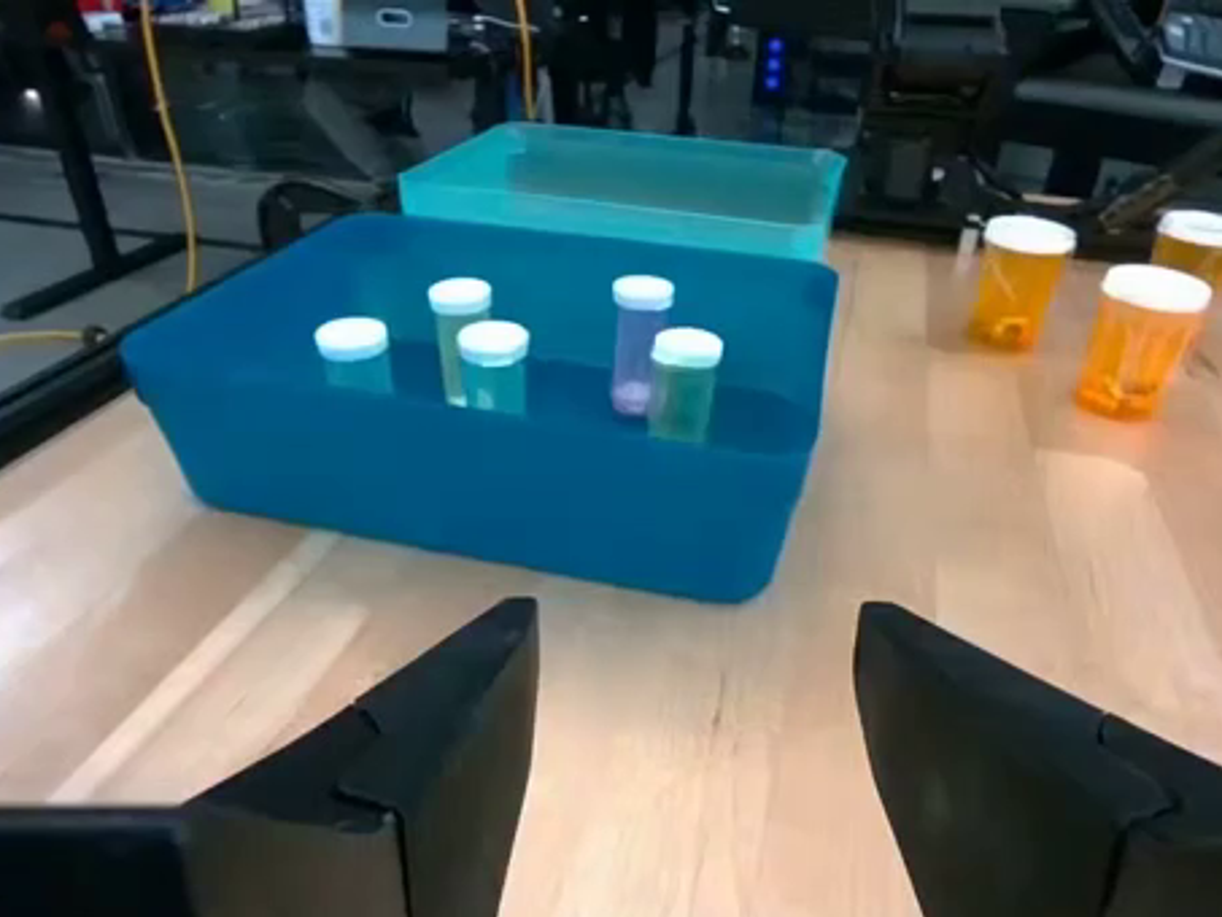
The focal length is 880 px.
[INFO] est. length of the blue bin seen at (x=548, y=489): 292 mm
